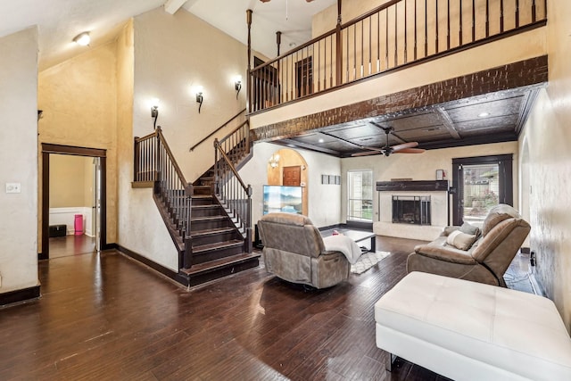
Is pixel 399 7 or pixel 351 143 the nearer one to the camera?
pixel 399 7

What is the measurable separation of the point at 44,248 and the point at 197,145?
3.61 m

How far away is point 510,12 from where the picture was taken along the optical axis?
3635 millimetres

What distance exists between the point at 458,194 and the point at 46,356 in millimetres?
8103

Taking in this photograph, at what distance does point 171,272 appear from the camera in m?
3.89

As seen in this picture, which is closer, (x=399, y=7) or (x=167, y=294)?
(x=167, y=294)

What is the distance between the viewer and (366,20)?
206 inches

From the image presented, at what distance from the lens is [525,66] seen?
269cm

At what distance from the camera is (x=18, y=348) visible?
7.25ft

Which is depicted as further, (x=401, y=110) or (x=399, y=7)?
(x=399, y=7)

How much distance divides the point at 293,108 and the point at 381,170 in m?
4.29

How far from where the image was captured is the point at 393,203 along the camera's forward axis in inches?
303

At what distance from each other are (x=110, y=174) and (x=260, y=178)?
3.47m

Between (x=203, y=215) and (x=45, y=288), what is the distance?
2345 mm

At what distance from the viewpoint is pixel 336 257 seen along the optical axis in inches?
138

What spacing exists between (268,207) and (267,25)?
4.76 meters

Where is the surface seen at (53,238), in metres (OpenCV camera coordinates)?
(-6.33, 1.32, 6.93)

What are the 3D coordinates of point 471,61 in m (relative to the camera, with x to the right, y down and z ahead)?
(2.21, -1.54, 3.01)

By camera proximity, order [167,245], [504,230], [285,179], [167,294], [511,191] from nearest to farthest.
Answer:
[504,230] < [167,294] < [167,245] < [511,191] < [285,179]

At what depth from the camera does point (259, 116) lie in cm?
574

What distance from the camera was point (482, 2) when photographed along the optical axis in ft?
12.7

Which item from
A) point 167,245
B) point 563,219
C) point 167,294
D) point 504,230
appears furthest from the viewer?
point 167,245

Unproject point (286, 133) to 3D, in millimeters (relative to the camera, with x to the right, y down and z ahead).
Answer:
(27, -1159, 5145)
